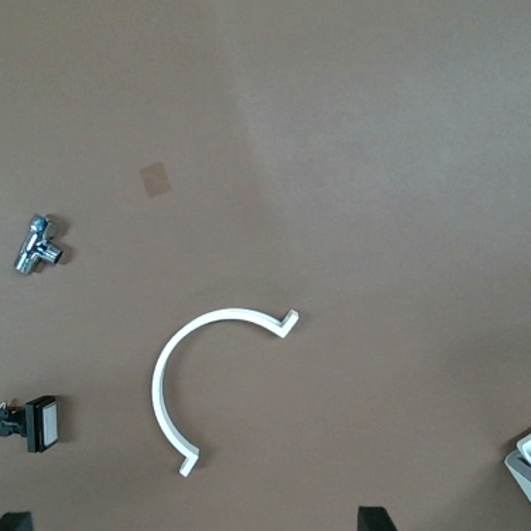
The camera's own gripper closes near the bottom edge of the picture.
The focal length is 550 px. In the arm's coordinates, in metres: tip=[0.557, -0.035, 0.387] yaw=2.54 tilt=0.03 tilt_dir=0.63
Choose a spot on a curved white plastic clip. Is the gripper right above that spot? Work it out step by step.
Curved white plastic clip: at (230, 314)
Spot straight below the gripper: (227, 330)
Gap right in the image ≈ 0.004 m
Gap up in the image ≈ 0.019 m
Image right, in the arm's axes = (cos(yaw), sin(yaw)) = (cos(2.54), sin(2.54)) = (-0.824, 0.566)
Image up, in the arm's axes = (-sin(yaw), cos(yaw)) = (-0.566, -0.824)
Move = gap right · image right + gap up · image up = 0.004 · (-0.824, 0.566) + 0.019 · (-0.566, -0.824) = (-0.014, -0.013) m
Goal = tip + move = (0.557, -0.035) + (-0.014, -0.013) = (0.543, -0.048) m
Distance to move = √((-0.014)² + (-0.013)²) = 0.019 m
Lined up (within 0.02 m)? 0.019 < 0.02, so yes
